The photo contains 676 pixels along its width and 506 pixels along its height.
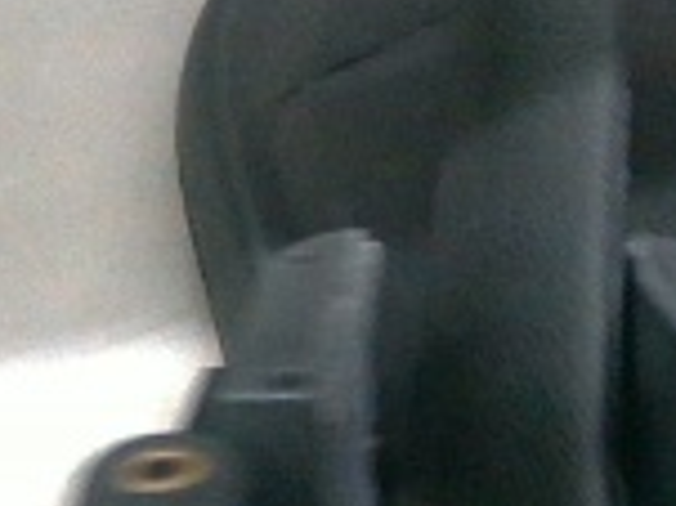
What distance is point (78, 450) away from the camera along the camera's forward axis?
0.148 m

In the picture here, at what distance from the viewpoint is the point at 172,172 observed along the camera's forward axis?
0.185 m

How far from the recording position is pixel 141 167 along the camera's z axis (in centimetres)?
18.7

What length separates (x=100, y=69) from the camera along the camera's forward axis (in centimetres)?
20.6

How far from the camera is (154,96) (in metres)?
0.200

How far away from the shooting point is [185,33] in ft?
0.698

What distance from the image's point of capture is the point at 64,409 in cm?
15.3
